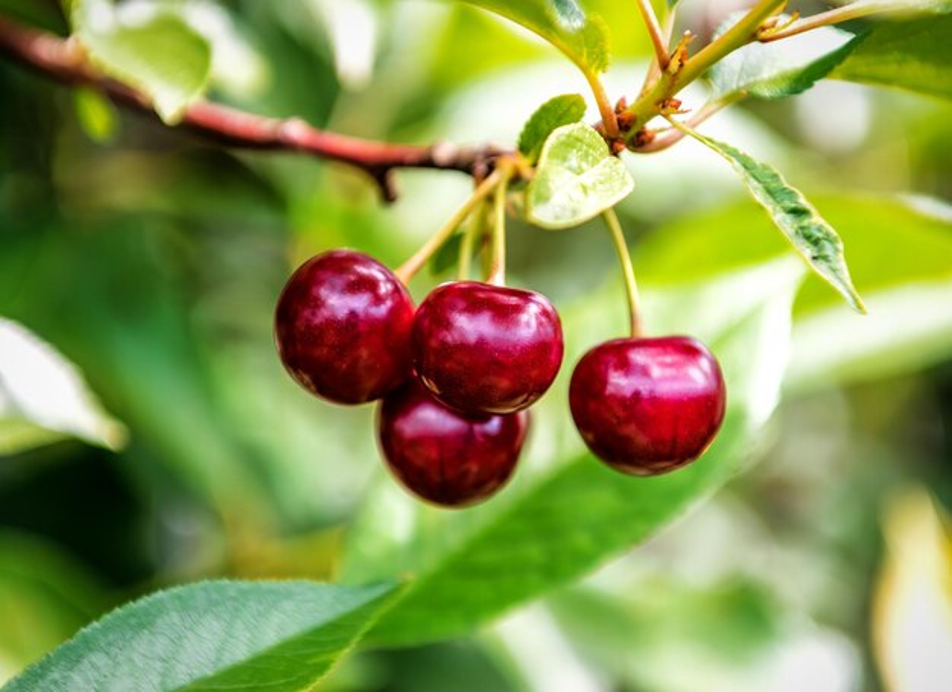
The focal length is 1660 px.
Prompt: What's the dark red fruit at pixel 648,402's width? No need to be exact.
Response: 2 cm

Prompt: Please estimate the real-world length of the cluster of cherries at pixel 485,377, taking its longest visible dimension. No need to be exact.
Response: 6 cm

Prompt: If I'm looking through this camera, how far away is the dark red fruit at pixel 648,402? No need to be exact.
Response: 23 cm

